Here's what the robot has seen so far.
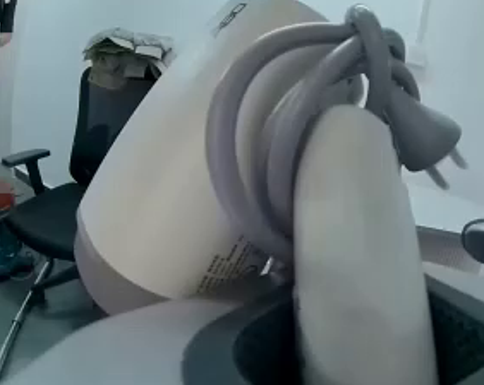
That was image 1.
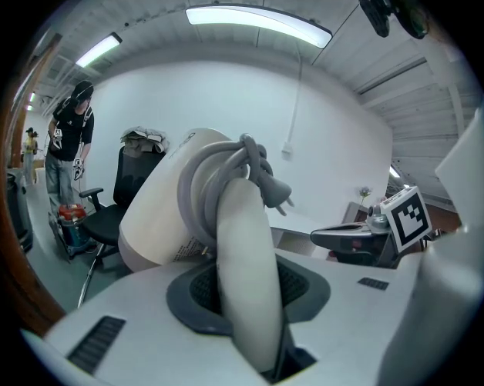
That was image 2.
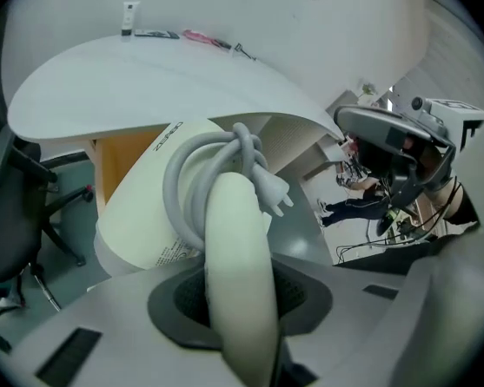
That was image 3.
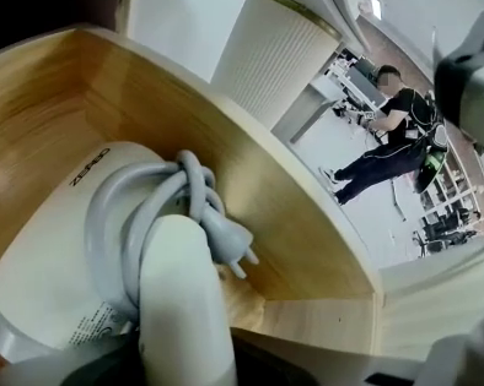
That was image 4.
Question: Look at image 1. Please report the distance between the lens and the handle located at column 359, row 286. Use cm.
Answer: about 6.2 cm

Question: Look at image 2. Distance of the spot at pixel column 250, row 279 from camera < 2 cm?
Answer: no

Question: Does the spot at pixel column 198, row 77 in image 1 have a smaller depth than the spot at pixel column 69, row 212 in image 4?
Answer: no

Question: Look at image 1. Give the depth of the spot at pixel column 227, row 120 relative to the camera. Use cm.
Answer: about 8.1 cm

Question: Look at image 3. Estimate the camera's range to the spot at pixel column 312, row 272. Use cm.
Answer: about 6.7 cm

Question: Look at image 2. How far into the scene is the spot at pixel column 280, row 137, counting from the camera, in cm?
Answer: about 100.1 cm

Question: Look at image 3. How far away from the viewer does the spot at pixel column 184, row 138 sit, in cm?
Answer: about 9.2 cm

